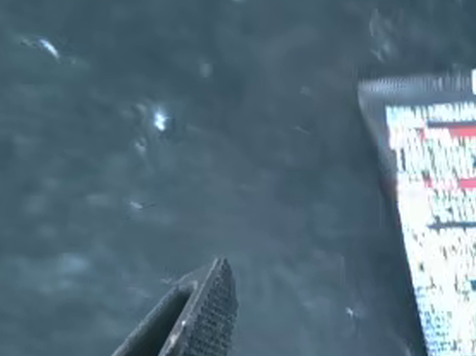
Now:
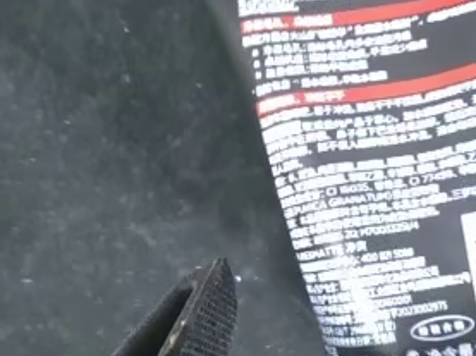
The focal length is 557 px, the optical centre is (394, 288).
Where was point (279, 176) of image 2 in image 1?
[409, 236]
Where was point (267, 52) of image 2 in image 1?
[406, 153]
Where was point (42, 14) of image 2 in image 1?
[244, 115]
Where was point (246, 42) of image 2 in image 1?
[392, 145]
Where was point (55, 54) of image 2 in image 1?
[248, 141]
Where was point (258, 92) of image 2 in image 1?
[399, 178]
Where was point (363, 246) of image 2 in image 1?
[469, 287]
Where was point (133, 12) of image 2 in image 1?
[308, 118]
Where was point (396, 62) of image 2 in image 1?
out of view
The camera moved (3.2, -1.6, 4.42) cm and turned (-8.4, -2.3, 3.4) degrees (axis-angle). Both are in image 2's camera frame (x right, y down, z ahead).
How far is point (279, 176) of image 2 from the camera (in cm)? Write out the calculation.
Match in image 1: (409, 236)
Lens distortion: small
Corrected for the turn = (409, 236) rotated by (8.4, 2.3, -3.4) degrees = (426, 150)
Shift in x = 426 − 279 = 147 px
Pixels from centre = 426 − 394 = 32 px
Depth = (focal length × move right − pixels from centre × move ahead) / shift = (557 × 3.2 − 32 × 4.42) / 147 = (1782.4 − 141.44) / 147 = 1640.96 / 147 = 11.2 cm
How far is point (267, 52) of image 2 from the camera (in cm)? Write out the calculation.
Match in image 1: (406, 153)
Lens distortion: small
Corrected for the turn = (406, 153) rotated by (8.4, 2.3, -3.4) degrees = (419, 61)
Shift in x = 419 − 267 = 152 px
Pixels from centre = 419 − 394 = 25 px
Depth = (focal length × move right − pixels from centre × move ahead) / shift = (557 × 3.2 − 25 × 4.42) / 152 = (1782.4 − 110.5) / 152 = 1671.9 / 152 = 11.0 cm
